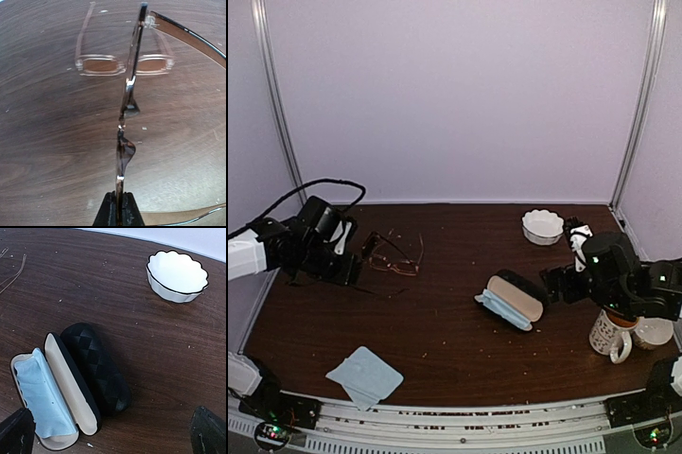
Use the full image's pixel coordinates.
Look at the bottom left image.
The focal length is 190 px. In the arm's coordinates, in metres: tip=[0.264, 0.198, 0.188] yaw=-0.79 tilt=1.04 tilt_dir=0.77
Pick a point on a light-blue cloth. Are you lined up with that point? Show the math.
Light-blue cloth: pixel (42, 396)
Spot straight below the gripper: (111, 431)
Offset right in the picture ≈ -0.102 m
Offset up in the picture ≈ 0.048 m
Picture right, in the arm's axes = (cos(yaw), sin(yaw)) = (cos(-0.79), sin(-0.79)) = (0.704, -0.710)
Picture up, in the arm's axes = (-sin(yaw), cos(yaw)) = (0.710, 0.704)
Move = offset right · picture right + offset up · picture up = -0.102 · (0.704, -0.710) + 0.048 · (0.710, 0.704) = (-0.038, 0.106) m
New position = tip + move = (0.264, 0.198) + (-0.038, 0.106) = (0.226, 0.304) m
Length of the move = √((-0.038)² + 0.106²) = 0.113 m
Lined up (within 0.02 m)? 0.113 ≥ 0.02, so no
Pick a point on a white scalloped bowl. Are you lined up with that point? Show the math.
White scalloped bowl: pixel (176, 275)
Spot straight below the gripper: (111, 431)
Offset right in the picture ≈ 0.155 m
Offset up in the picture ≈ 0.308 m
Picture right, in the arm's axes = (cos(yaw), sin(yaw)) = (cos(-0.79), sin(-0.79)) = (0.704, -0.710)
Picture up, in the arm's axes = (-sin(yaw), cos(yaw)) = (0.710, 0.704)
Move = offset right · picture right + offset up · picture up = 0.155 · (0.704, -0.710) + 0.308 · (0.710, 0.704) = (0.328, 0.107) m
New position = tip + move = (0.264, 0.198) + (0.328, 0.107) = (0.592, 0.305) m
Length of the move = √(0.328² + 0.107²) = 0.345 m
Lined up (within 0.02 m)? 0.345 ≥ 0.02, so no
